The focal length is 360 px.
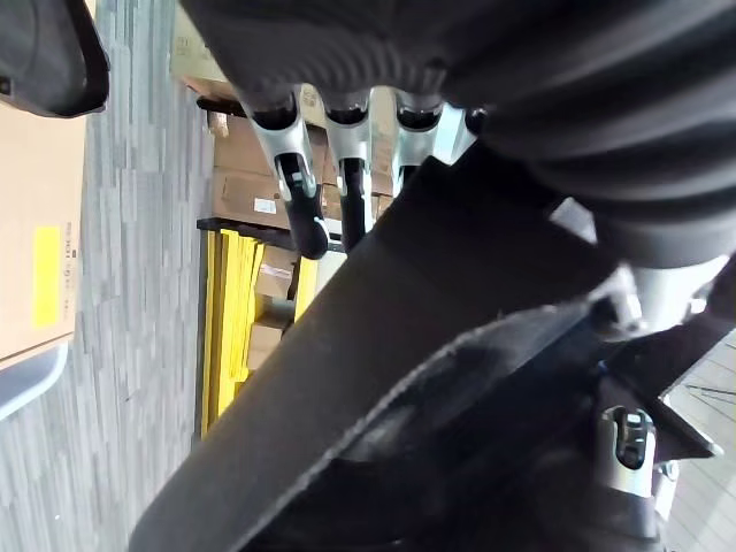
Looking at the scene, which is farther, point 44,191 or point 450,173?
point 44,191

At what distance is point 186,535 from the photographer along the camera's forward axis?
0.307 feet

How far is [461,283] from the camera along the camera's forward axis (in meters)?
0.072

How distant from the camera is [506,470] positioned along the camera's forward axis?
179 mm

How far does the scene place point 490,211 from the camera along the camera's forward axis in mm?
75

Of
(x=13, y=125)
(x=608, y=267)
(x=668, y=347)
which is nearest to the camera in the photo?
(x=608, y=267)

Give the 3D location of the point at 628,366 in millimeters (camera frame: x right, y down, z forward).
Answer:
(121, 33, 172)

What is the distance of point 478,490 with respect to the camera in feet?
0.593

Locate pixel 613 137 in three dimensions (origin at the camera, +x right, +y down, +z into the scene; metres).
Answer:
(0.032, -0.022, 0.048)

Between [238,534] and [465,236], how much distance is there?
0.280ft

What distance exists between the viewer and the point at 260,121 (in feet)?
0.325

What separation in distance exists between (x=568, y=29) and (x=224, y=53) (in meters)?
0.055

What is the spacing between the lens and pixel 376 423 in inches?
6.15

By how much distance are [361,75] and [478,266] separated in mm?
41

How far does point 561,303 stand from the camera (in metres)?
0.064

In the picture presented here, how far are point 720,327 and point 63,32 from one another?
0.535 meters

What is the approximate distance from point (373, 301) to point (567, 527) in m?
0.141

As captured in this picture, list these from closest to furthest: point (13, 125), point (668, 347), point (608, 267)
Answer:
point (608, 267) → point (668, 347) → point (13, 125)

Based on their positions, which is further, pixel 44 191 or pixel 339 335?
pixel 44 191

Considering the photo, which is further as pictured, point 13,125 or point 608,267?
point 13,125

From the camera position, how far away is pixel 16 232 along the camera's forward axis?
36.0 cm

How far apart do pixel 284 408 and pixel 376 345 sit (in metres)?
0.029

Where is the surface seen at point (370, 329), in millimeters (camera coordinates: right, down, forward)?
(-1, 7, 78)
